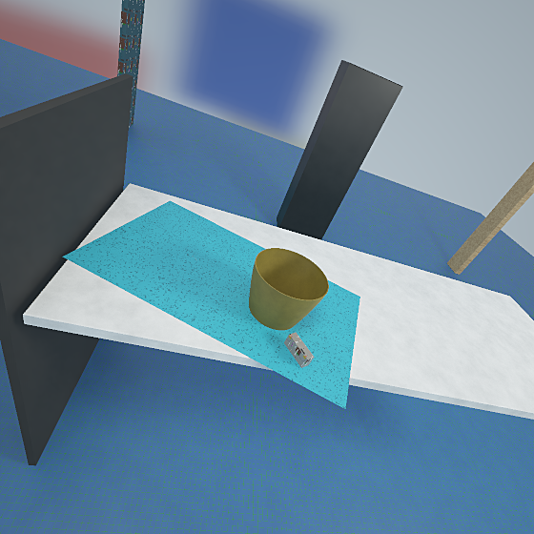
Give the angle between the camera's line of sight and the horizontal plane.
34 degrees.
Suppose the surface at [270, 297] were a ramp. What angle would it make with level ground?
82 degrees.
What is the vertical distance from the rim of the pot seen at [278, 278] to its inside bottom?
4.9 inches.
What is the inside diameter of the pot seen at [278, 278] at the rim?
7.1 inches.
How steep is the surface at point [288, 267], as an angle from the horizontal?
80 degrees.
